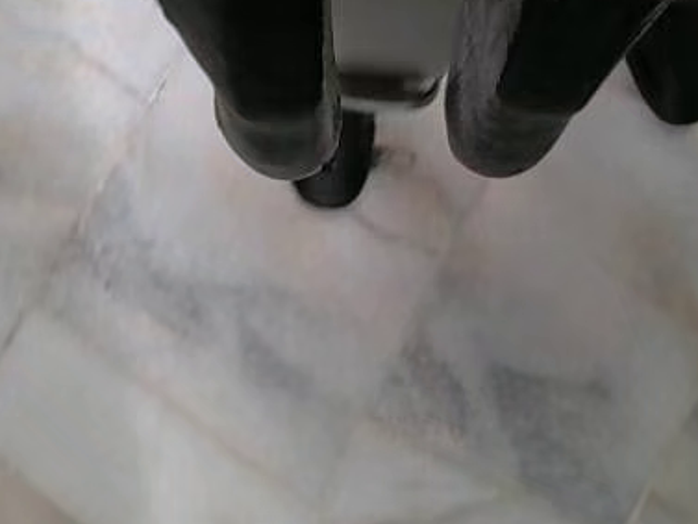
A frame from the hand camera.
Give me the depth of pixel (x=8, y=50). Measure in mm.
about 569 millimeters
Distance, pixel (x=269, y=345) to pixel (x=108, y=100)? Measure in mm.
about 231 millimeters
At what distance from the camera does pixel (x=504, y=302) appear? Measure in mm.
about 609 millimeters
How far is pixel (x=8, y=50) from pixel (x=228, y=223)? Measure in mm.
about 216 millimeters
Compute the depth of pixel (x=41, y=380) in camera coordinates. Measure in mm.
about 586 millimeters
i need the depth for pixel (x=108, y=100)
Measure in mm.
about 578 millimeters
